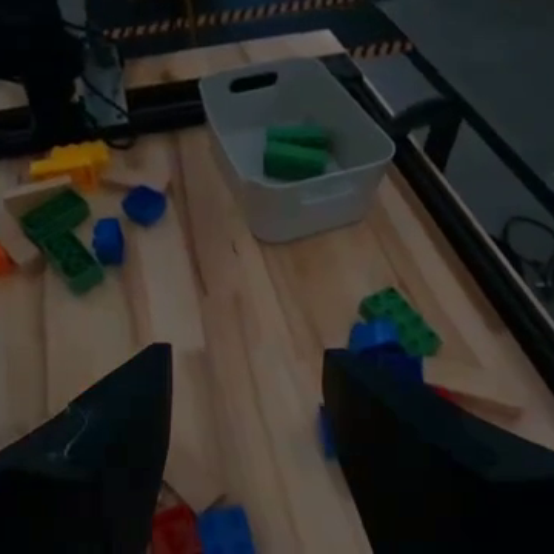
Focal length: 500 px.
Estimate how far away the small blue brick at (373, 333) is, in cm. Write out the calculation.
Actual span ≈ 3.7 cm
Opposite edges: (349, 339), (396, 328)
Apparent span = √((396 − 349)² + (339 − 328)²) = 48 px
Depth = focal length × actual span / apparent span = 500 × 3.7 / 48 = 38.5 cm
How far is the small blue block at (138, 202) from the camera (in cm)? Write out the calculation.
Actual span ≈ 4.0 cm
Opposite edges: (126, 196), (162, 214)
Apparent span = √((162 − 126)² + (214 − 196)²) = 40 px
Depth = focal length × actual span / apparent span = 500 × 4.0 / 40 = 50.0 cm
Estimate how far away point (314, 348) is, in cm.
41.9
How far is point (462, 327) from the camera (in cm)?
42.5
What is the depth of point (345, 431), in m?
0.094
